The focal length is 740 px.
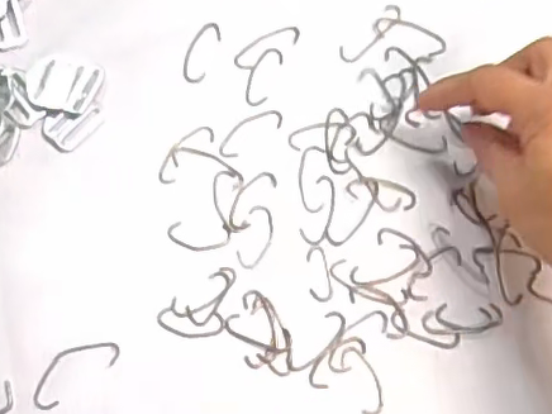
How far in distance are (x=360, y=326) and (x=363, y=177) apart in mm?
78

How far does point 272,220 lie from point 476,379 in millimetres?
125

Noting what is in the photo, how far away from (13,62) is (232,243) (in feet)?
0.501

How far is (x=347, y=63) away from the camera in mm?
407

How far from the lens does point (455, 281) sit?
37.5 centimetres

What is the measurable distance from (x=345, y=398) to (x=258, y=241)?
87mm

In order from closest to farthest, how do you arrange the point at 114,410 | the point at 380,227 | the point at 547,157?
the point at 547,157 → the point at 114,410 → the point at 380,227

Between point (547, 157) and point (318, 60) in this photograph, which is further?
point (318, 60)

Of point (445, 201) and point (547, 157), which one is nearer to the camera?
point (547, 157)

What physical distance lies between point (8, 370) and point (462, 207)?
0.241 meters

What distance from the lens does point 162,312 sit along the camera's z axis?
0.358 metres

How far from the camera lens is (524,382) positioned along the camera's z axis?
36.2 centimetres

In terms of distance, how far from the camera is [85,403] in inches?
13.39

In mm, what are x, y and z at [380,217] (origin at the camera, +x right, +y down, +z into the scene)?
(53, 5, 383)

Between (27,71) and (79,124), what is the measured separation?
4.1 centimetres

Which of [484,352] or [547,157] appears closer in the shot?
[547,157]

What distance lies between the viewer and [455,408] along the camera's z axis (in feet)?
1.167

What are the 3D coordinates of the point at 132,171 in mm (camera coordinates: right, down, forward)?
(-75, -18, 380)

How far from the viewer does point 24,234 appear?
36.4cm

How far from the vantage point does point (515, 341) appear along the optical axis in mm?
369

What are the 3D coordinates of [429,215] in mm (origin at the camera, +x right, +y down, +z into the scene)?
(79, 5, 384)

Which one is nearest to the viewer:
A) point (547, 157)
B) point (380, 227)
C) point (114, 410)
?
point (547, 157)

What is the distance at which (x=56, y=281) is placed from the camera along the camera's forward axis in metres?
0.358
